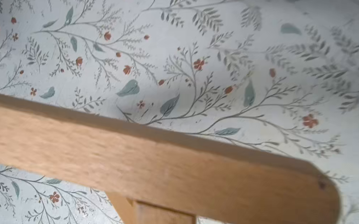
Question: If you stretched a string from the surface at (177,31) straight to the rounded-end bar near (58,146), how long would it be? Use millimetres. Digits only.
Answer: 282

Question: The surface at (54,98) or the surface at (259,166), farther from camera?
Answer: surface at (54,98)

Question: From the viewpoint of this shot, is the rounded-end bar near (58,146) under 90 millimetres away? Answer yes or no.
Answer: Yes.

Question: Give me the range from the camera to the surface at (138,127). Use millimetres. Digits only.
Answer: 65

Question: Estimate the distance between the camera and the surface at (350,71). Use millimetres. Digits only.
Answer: 270

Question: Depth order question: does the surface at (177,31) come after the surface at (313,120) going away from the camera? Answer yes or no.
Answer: Yes.

